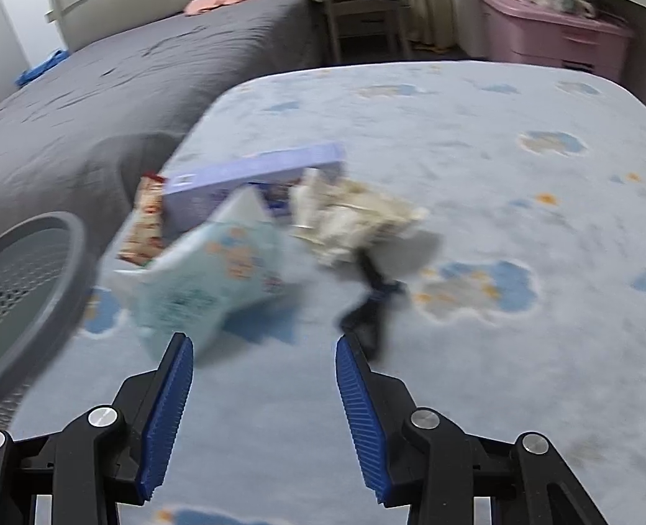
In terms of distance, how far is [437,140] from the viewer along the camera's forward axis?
0.374 meters

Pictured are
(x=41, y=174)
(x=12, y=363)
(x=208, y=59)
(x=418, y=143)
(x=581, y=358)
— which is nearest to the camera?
(x=581, y=358)

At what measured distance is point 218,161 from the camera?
0.410 metres

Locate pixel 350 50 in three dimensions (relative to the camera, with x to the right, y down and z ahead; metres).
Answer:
(0.185, -1.137, 1.844)

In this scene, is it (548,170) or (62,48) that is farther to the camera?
(62,48)

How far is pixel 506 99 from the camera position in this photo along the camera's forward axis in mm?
427

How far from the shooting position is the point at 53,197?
0.477 meters

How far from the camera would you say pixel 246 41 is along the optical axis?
799mm

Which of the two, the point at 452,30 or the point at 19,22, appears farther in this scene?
the point at 19,22

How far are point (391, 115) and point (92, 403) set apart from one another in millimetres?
419

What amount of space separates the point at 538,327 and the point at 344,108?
35.5cm

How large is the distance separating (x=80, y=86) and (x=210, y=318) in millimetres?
1133

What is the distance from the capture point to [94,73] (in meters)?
1.060

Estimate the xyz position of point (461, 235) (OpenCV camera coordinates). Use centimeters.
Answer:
(10.5, -2.0, 27.6)

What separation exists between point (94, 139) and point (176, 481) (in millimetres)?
500

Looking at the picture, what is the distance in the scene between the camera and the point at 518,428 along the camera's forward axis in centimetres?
17.2

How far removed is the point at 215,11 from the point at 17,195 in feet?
5.043

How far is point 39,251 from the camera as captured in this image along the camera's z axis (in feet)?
1.283

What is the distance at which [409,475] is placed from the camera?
0.220 ft

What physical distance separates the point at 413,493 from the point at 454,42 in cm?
229.9

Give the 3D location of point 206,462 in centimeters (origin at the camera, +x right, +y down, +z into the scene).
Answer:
(-6.0, 11.0, 18.2)

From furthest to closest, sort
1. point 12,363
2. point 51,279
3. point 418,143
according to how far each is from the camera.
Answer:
point 51,279 → point 418,143 → point 12,363

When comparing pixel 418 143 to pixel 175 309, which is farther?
pixel 418 143
